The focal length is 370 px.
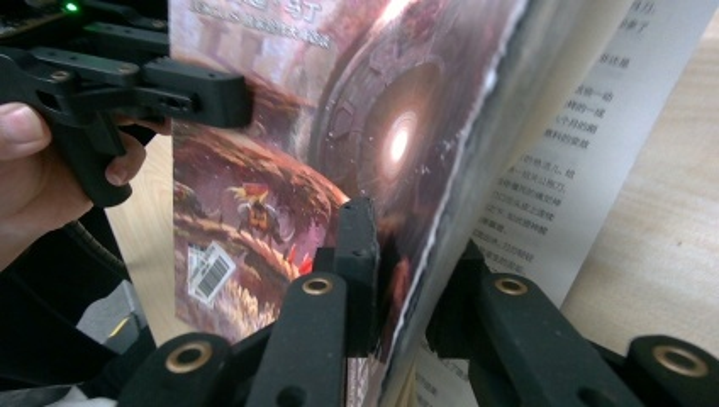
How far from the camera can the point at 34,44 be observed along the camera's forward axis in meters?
0.159

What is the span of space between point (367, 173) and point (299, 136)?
0.139ft

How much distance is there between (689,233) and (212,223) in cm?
20.3

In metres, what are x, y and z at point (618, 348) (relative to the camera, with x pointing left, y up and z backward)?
(-0.092, -0.052, -0.130)

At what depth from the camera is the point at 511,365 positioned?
0.056 metres

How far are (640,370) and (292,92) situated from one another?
0.126m

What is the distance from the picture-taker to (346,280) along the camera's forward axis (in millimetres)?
78

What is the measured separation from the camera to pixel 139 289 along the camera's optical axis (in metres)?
0.311

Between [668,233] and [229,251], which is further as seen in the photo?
[229,251]

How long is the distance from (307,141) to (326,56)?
0.032m

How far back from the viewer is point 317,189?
0.460 feet

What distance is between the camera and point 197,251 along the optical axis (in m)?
0.196

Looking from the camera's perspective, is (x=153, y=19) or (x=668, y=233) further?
(x=153, y=19)

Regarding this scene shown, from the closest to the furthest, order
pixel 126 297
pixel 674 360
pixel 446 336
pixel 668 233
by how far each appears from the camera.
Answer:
pixel 674 360 < pixel 446 336 < pixel 668 233 < pixel 126 297

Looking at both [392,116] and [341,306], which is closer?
[341,306]

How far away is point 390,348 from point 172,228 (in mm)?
318

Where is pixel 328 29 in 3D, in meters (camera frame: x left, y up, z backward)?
(0.010, 0.055, -0.117)

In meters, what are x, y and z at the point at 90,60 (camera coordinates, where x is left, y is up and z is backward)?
(0.112, 0.060, -0.152)

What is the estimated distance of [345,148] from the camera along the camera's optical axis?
0.125 meters

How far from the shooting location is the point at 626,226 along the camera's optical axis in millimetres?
150

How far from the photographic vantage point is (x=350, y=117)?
0.122m

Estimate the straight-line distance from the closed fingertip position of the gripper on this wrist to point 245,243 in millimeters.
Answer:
93

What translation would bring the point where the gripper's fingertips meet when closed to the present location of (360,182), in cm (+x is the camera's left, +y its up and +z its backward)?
(0.8, 1.3, -0.5)

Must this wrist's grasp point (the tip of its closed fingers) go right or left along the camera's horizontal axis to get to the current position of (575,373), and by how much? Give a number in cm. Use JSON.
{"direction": "right", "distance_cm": 2.1}

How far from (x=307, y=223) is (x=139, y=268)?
10.09 inches

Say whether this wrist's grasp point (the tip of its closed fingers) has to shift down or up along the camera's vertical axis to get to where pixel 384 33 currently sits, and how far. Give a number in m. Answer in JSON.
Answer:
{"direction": "up", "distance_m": 0.053}

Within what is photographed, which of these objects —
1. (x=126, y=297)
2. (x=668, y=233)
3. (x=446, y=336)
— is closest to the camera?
(x=446, y=336)
